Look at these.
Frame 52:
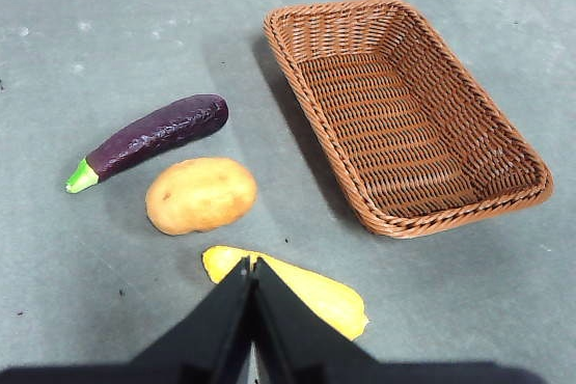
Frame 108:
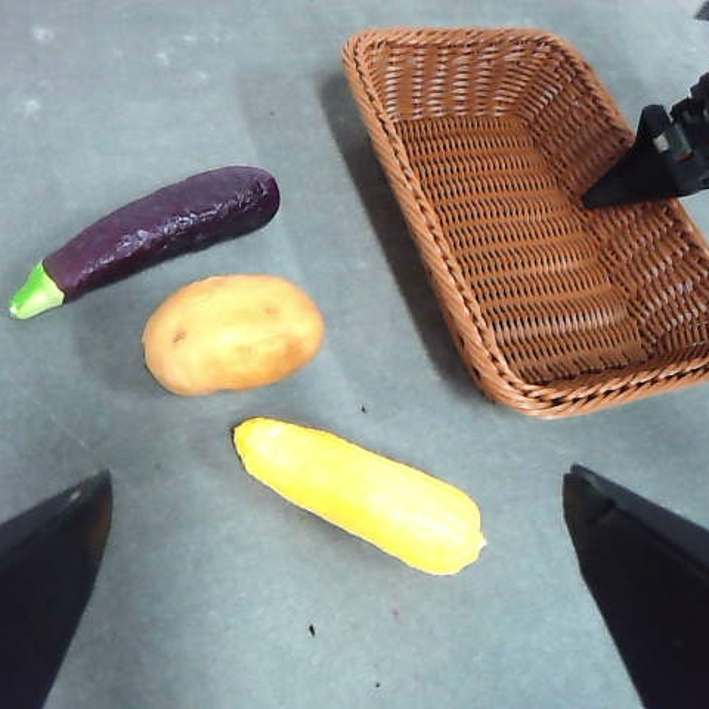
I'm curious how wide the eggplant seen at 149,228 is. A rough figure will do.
About 4 cm across.
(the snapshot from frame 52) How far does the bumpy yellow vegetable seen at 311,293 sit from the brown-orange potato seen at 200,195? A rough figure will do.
Roughly 12 cm.
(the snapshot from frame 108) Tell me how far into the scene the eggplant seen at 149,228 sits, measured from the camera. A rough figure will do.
Estimated at 38 cm.
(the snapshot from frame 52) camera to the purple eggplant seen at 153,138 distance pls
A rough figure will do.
Somewhere near 44 cm.
